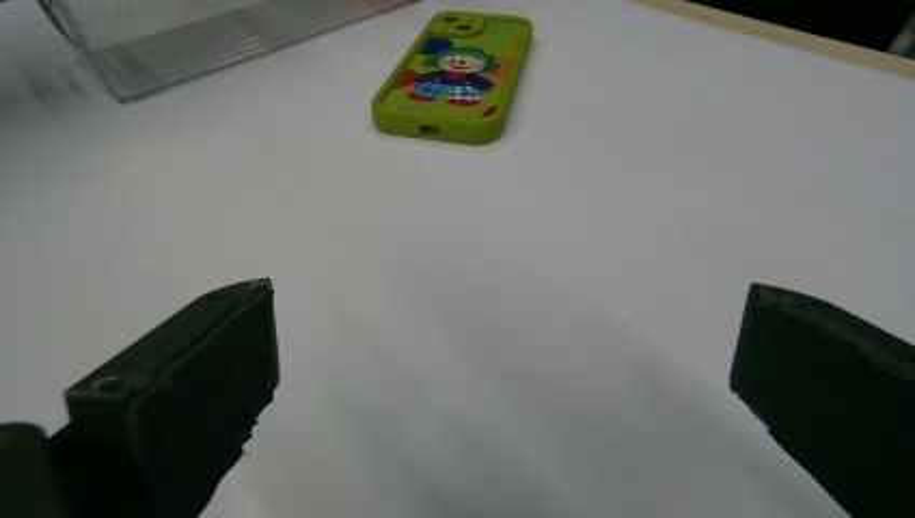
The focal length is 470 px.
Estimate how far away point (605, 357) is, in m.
0.167
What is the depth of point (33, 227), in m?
0.222
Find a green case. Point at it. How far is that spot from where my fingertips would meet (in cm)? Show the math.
Where the fingertips would meet: pixel (494, 286), depth ≈ 11.2 cm
Green case: pixel (445, 93), depth ≈ 27.2 cm
Ahead = object depth - fingertip depth = 27.2 - 11.2 = 16.0 cm
Right of the fingertips ≈ -1.6 cm
Down from the fingertips ≈ -10.3 cm
Straight-line distance = √(ahead² + right² + down²) = √(16.0² + (-1.6)² + (-10.3)²) = 19.1 cm
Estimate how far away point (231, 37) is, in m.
0.357
